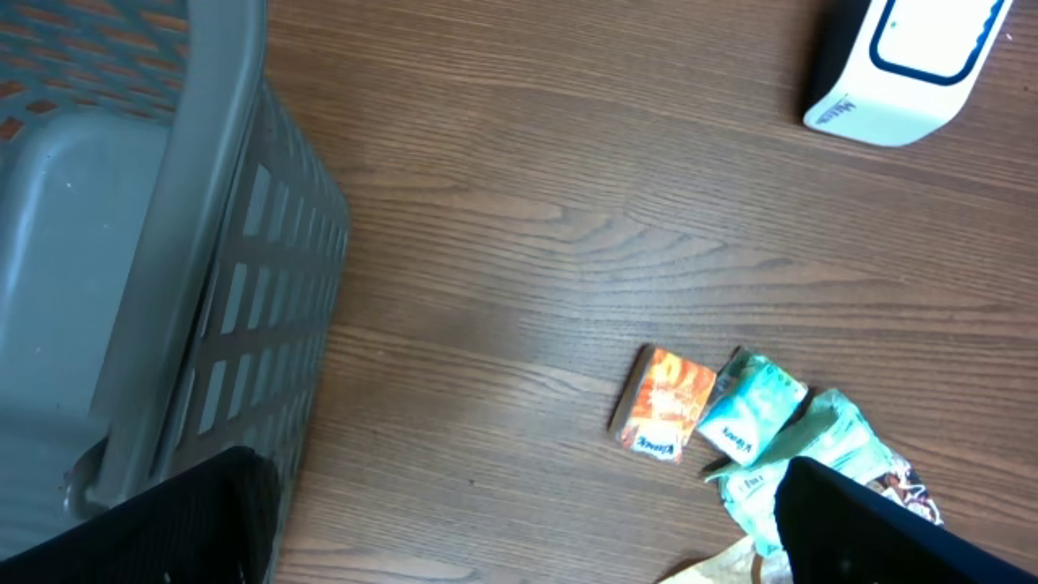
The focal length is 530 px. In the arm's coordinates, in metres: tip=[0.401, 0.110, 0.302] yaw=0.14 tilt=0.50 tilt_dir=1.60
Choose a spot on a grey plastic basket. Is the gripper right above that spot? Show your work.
Grey plastic basket: at (174, 213)
Going straight down, the gripper lands at: (495, 355)
Offset right in the image ≈ -0.074 m
Offset up in the image ≈ 0.052 m
Image right, in the arm's axes = (cos(yaw), sin(yaw)) = (cos(0.14), sin(0.14)) = (0.990, 0.140)
Image up, in the arm's axes = (-sin(yaw), cos(yaw)) = (-0.140, 0.990)
Move = offset right × image right + offset up × image up = -0.074 × (0.990, 0.140) + 0.052 × (-0.140, 0.990) = (-0.081, 0.041) m
New position = tip + move = (0.401, 0.110) + (-0.081, 0.041) = (0.320, 0.151) m
Length of the move = √((-0.081)² + 0.041²) = 0.091 m
Lined up (within 0.02 m)? 0.091 ≥ 0.02, so no
